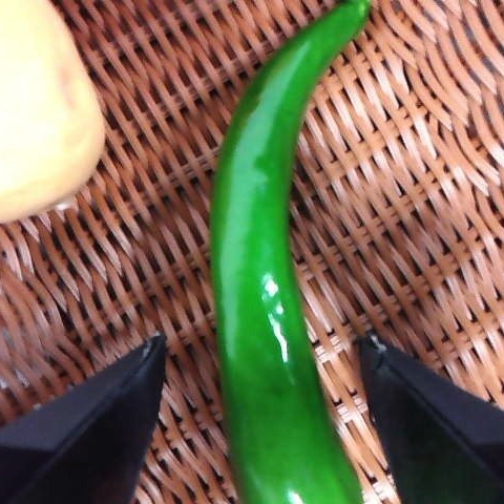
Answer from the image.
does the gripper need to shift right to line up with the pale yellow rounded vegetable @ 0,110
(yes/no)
no

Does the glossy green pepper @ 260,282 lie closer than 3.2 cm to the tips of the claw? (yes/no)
yes

